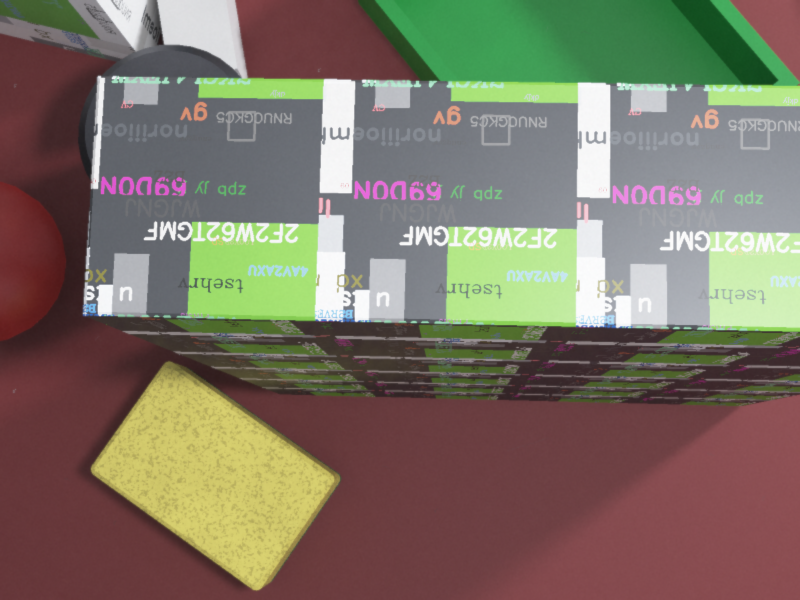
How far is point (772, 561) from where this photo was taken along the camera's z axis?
0.57 meters

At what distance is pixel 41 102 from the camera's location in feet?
2.01

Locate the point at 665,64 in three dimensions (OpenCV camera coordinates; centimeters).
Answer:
(12.9, -11.5, 59.9)

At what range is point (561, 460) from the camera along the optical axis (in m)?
0.58

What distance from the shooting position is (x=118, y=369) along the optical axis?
23.37 inches

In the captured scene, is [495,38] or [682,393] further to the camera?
[495,38]

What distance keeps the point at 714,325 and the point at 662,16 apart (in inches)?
14.57

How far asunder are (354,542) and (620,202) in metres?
0.34

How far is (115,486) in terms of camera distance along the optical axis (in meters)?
0.55

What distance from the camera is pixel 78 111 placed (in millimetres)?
612

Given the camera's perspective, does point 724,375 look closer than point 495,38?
Yes

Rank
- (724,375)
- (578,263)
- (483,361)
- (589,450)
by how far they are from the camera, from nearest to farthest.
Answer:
1. (578,263)
2. (483,361)
3. (724,375)
4. (589,450)

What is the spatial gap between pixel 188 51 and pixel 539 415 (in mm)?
233

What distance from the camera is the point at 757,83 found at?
0.58 m

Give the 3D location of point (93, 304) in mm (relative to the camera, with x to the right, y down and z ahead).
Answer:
(-68, 1, 273)

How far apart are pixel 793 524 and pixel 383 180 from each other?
374mm

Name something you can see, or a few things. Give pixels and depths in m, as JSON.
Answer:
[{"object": "box", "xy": [455, 236], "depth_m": 0.272}]

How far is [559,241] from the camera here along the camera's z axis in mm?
271
